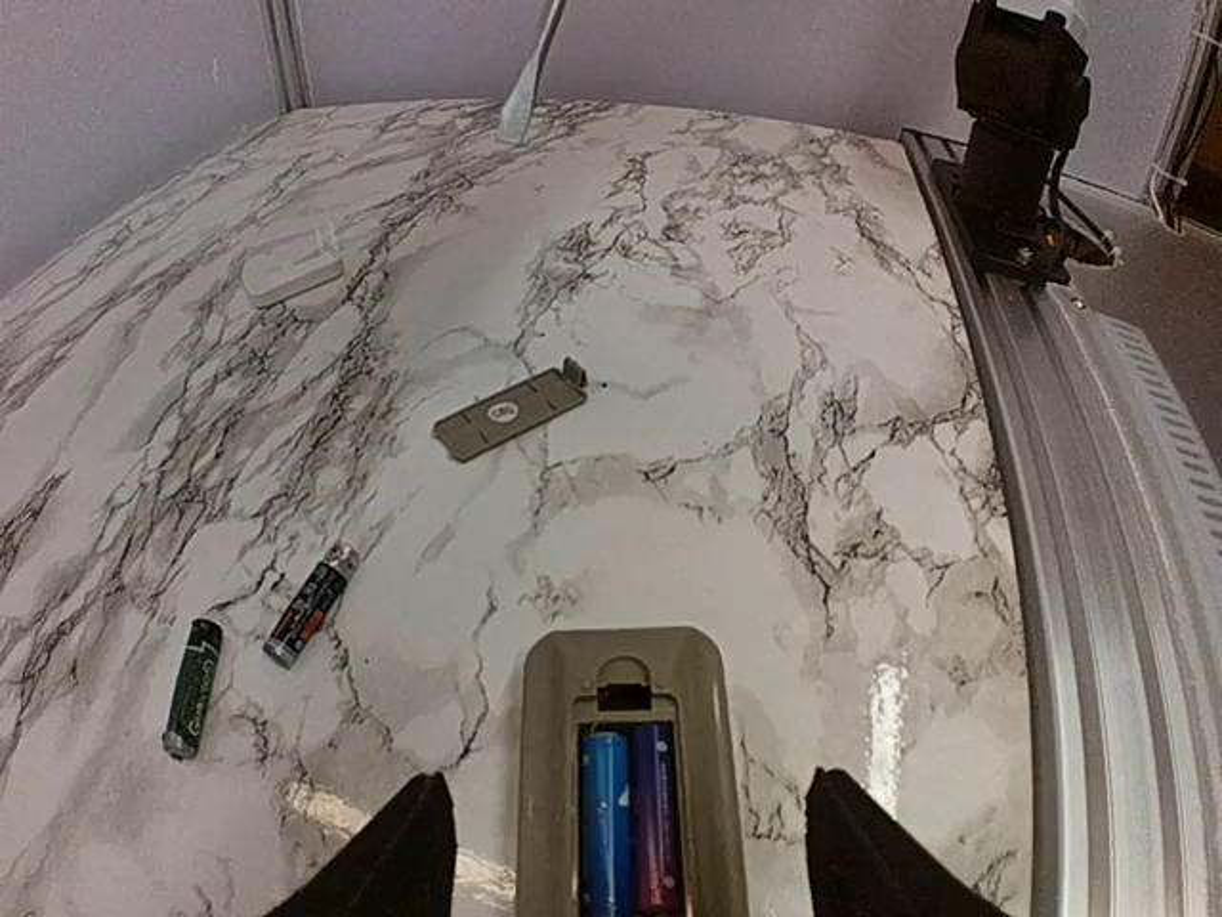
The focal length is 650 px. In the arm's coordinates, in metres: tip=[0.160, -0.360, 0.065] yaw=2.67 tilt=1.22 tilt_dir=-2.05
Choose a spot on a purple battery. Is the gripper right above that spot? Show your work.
Purple battery: pixel (655, 801)
Spot straight below the gripper: (628, 849)
Gap right in the picture ≈ 0.006 m
Gap up in the picture ≈ 0.011 m
Picture right, in the arm's axes = (cos(yaw), sin(yaw)) = (cos(2.67), sin(2.67)) = (-0.891, 0.454)
Picture up, in the arm's axes = (-sin(yaw), cos(yaw)) = (-0.454, -0.891)
Move = gap right × picture right + gap up × picture up = 0.006 × (-0.891, 0.454) + 0.011 × (-0.454, -0.891) = (-0.010, -0.007) m
Goal = tip + move = (0.160, -0.360) + (-0.010, -0.007) = (0.150, -0.367) m
Distance to move = √((-0.010)² + (-0.007)²) = 0.012 m
Lined up (within 0.02 m)? 0.012 < 0.02, so yes
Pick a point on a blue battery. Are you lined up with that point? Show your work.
Blue battery: pixel (604, 749)
Spot straight below the gripper: (628, 849)
Gap right in the picture ≈ -0.006 m
Gap up in the picture ≈ 0.022 m
Picture right, in the arm's axes = (cos(yaw), sin(yaw)) = (cos(2.67), sin(2.67)) = (-0.891, 0.454)
Picture up, in the arm's axes = (-sin(yaw), cos(yaw)) = (-0.454, -0.891)
Move = gap right × picture right + gap up × picture up = -0.006 × (-0.891, 0.454) + 0.022 × (-0.454, -0.891) = (-0.005, -0.022) m
Goal = tip + move = (0.160, -0.360) + (-0.005, -0.022) = (0.155, -0.382) m
Distance to move = √((-0.005)² + (-0.022)²) = 0.023 m
Lined up (within 0.02 m)? 0.023 ≥ 0.02, so no
